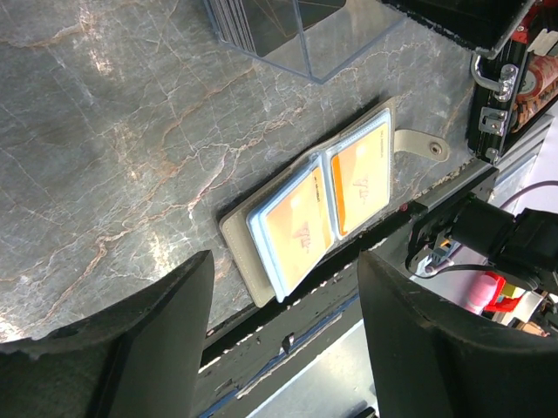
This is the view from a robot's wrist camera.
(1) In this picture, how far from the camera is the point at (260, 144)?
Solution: ~8.7 inches
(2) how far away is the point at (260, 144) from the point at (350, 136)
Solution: ~2.7 inches
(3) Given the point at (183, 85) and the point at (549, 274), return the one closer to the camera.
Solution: The point at (183, 85)
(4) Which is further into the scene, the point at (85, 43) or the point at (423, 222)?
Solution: The point at (423, 222)
